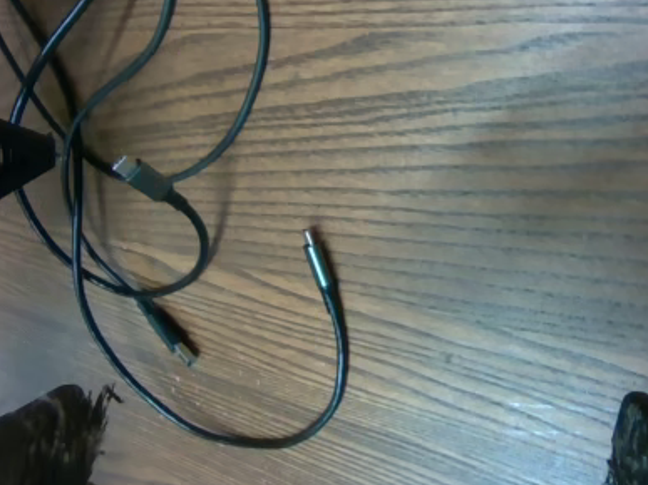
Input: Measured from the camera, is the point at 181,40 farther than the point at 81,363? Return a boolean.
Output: False
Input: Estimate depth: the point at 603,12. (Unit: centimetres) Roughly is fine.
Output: 18 centimetres or so.
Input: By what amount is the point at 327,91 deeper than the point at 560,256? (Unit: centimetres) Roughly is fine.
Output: Approximately 3 centimetres.
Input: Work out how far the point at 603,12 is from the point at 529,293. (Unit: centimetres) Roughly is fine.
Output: The distance is about 11 centimetres.
